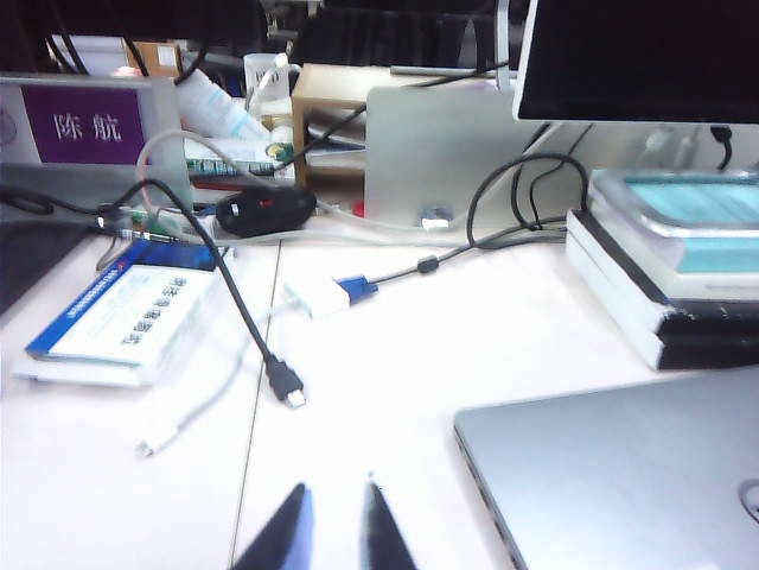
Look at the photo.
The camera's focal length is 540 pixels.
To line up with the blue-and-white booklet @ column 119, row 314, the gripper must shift left.
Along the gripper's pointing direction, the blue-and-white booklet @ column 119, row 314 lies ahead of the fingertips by 11.4 inches.
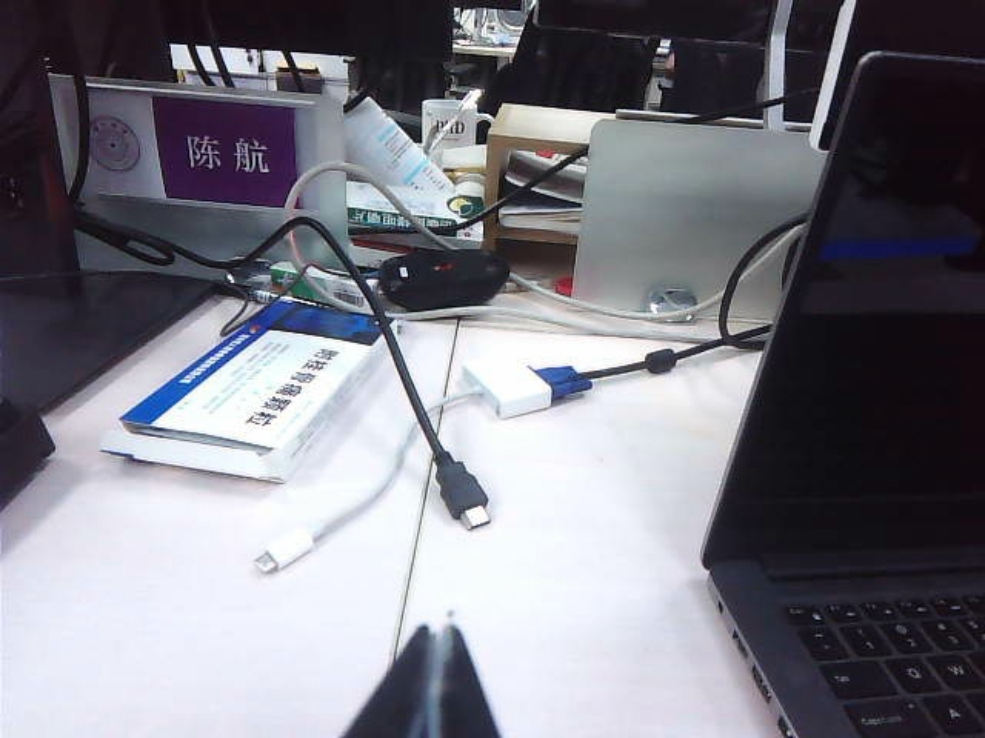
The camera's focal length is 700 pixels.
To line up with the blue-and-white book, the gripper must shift left.
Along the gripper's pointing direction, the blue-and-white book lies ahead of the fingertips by 11.0 inches.
